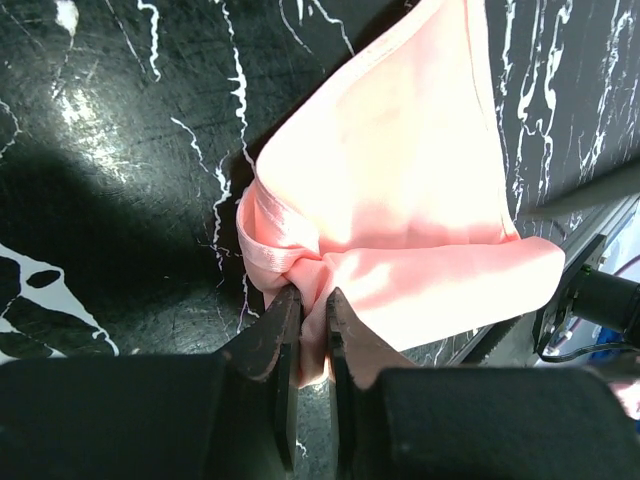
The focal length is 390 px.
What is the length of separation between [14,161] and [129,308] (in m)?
0.051

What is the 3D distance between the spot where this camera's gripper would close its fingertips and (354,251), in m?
0.039

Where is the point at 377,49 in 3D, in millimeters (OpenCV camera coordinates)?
(23, -78, 157)

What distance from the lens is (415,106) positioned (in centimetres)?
18.5

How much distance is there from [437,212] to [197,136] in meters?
0.146

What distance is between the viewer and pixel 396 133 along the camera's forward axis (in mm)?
181

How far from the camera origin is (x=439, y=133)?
0.204 meters

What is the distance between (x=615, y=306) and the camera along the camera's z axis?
0.437 meters

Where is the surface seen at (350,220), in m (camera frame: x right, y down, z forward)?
(0.013, -0.010, 0.177)

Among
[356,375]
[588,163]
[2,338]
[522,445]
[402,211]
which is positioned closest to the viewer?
[522,445]

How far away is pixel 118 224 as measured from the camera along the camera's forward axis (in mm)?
112

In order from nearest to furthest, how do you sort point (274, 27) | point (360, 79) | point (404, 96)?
point (274, 27) < point (360, 79) < point (404, 96)

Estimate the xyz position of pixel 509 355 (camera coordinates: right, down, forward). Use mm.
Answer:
(196, 116, 403)

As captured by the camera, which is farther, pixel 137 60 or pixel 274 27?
pixel 274 27

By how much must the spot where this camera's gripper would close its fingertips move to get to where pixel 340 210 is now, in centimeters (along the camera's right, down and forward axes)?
(1.0, -3.4, 2.2)

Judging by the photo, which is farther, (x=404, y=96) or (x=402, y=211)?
(x=402, y=211)

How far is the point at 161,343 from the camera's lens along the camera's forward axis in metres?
0.133

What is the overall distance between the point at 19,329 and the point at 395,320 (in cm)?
13.8

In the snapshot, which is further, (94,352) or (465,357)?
(465,357)

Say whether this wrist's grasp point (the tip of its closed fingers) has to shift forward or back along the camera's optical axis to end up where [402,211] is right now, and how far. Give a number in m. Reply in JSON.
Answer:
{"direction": "forward", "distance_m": 0.051}

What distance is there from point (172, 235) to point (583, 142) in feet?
1.317

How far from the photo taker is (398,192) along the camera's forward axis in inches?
7.64

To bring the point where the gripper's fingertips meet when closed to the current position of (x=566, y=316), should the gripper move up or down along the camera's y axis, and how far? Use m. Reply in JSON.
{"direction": "down", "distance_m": 0.068}

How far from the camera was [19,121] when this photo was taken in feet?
0.296

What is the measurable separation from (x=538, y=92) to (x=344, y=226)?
20.1cm

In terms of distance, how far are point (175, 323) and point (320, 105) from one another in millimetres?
95

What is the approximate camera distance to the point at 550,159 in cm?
32.7
